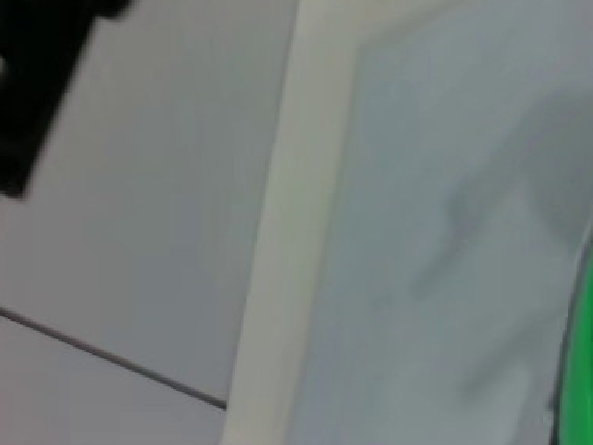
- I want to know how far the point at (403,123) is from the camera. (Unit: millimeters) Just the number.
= 429
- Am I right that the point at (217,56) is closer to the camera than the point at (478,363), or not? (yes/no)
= No
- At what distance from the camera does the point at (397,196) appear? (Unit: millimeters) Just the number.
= 409
